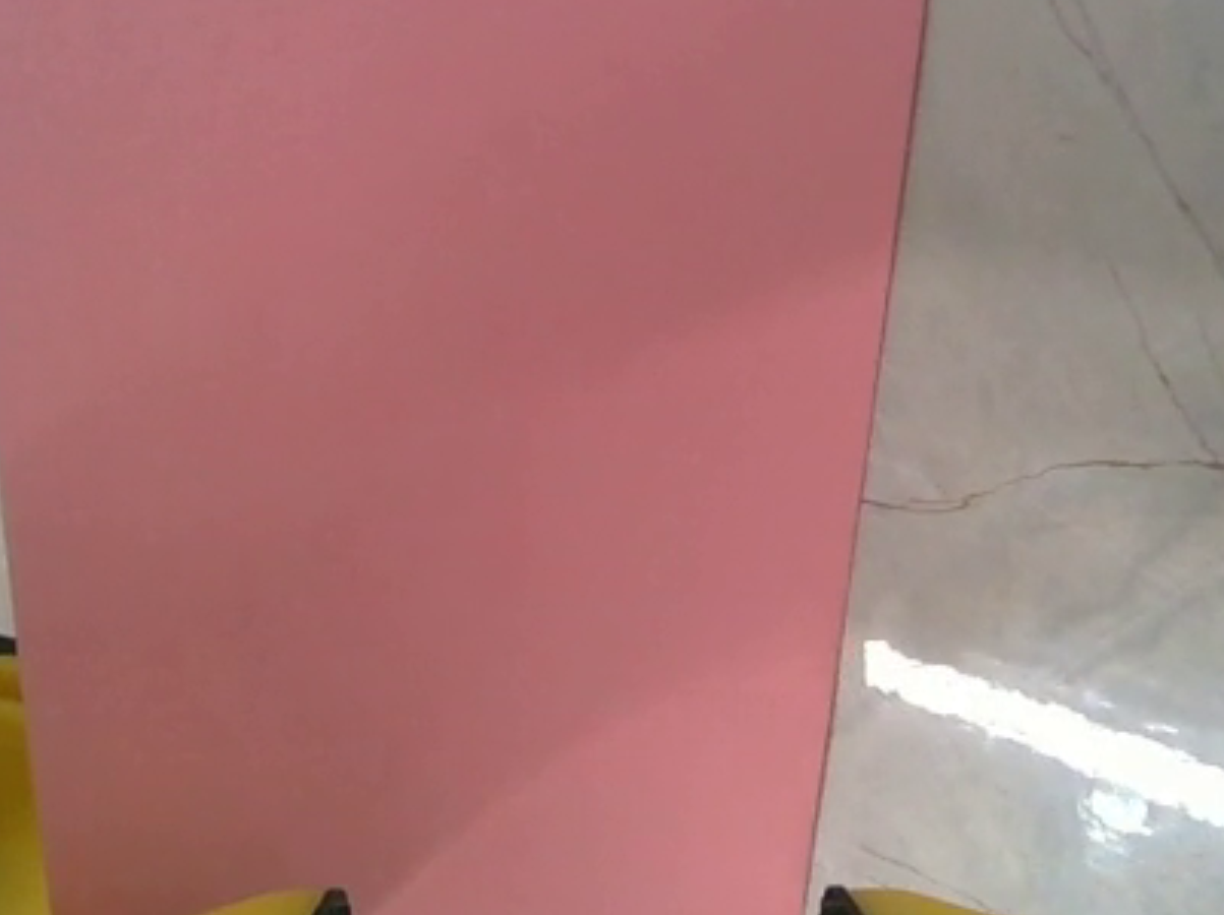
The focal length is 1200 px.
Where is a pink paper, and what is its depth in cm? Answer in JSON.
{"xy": [434, 114], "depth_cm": 10.9}
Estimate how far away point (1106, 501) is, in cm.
12.4
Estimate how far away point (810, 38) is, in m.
0.122
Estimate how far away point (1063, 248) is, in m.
0.121
